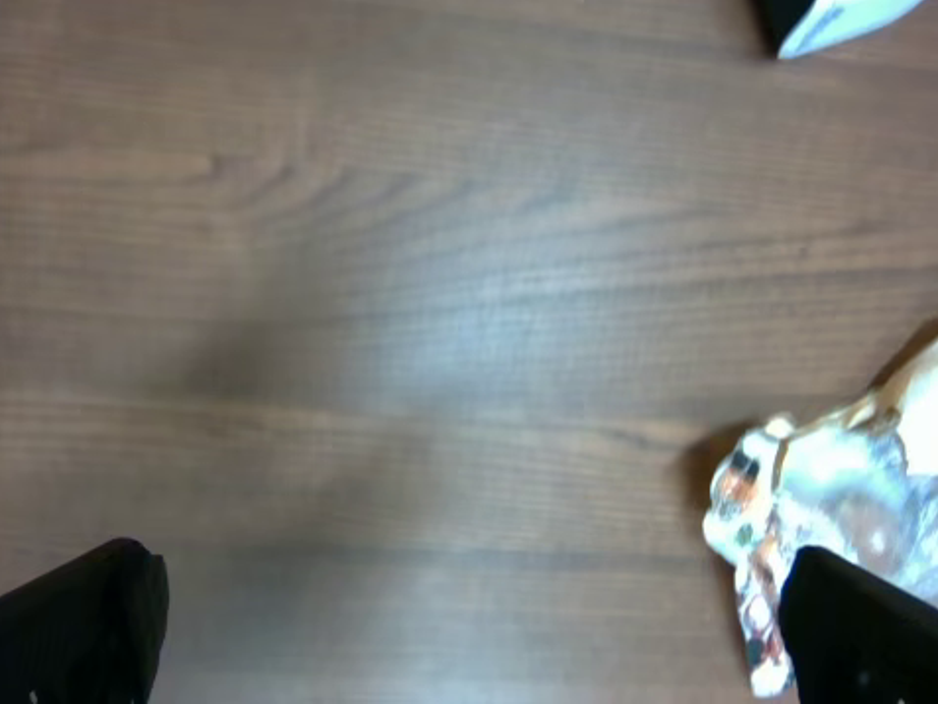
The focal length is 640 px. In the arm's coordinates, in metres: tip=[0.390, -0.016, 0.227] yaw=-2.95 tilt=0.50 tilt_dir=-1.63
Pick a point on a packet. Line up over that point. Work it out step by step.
Packet: at (927, 480)
Spot straight below the gripper: (394, 429)
Error right in the image ≈ 0.280 m
Error up in the image ≈ -0.027 m
Image right, in the arm's axes = (cos(yaw), sin(yaw)) = (cos(-2.95), sin(-2.95)) = (-0.982, -0.190)
Image up, in the arm's axes = (-sin(yaw), cos(yaw)) = (0.190, -0.982)
Move = error right × image right + error up × image up = 0.280 × (-0.982, -0.190) + (-0.027) × (0.190, -0.982) = (-0.280, -0.027) m
Goal = tip + move = (0.390, -0.016) + (-0.280, -0.027) = (0.110, -0.043) m
Length of the move = √((-0.280)² + (-0.027)²) = 0.281 m
Lined up already (within 0.02 m)? 0.281 ≥ 0.02, so no
